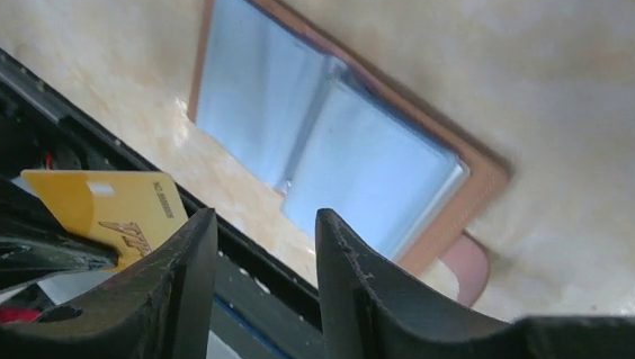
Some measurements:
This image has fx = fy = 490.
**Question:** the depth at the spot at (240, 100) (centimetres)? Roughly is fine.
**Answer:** 25

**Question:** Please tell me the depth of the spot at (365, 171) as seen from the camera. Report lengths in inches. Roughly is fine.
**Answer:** 8

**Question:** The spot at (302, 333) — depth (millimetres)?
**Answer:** 347

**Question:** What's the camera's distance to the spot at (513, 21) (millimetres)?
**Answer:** 156

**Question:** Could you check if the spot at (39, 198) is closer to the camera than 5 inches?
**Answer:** No.

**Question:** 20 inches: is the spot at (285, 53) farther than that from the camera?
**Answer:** No.

